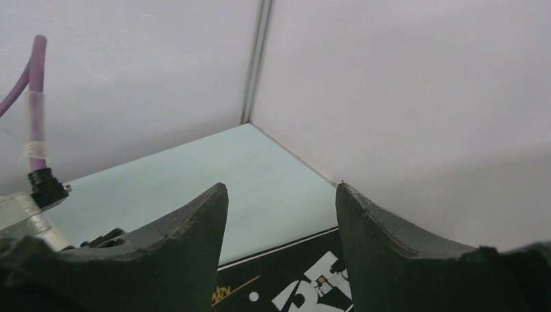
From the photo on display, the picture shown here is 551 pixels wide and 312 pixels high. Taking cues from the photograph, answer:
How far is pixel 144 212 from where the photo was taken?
617 millimetres

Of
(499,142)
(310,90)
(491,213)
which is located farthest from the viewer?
(310,90)

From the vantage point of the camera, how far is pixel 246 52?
0.860 m

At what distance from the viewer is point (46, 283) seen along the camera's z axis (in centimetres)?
4.1

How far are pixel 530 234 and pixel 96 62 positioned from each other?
3.047 feet

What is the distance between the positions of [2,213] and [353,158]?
2.382 feet

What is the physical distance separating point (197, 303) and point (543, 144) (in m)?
0.647

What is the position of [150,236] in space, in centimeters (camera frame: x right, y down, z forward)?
(-3.5, 2.3, 8.3)

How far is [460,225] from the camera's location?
0.644 meters

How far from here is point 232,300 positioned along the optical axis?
0.506 metres

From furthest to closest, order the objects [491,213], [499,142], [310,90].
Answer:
[310,90], [491,213], [499,142]

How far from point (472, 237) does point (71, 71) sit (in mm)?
903

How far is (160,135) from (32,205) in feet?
2.283

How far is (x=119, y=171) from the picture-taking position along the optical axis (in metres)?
0.692

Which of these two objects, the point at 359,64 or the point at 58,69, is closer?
the point at 58,69

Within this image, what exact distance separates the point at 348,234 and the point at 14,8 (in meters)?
0.627

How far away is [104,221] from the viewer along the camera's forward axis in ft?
1.906

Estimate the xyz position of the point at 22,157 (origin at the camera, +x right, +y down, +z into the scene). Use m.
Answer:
(-0.509, 0.003, 0.594)

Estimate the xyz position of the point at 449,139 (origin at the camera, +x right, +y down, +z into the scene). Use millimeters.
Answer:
(366, -34, 606)

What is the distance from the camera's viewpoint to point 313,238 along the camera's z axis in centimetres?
64.2

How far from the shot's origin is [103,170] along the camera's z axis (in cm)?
73.5

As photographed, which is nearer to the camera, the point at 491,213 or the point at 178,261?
the point at 178,261

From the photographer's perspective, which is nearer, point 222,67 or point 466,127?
point 466,127
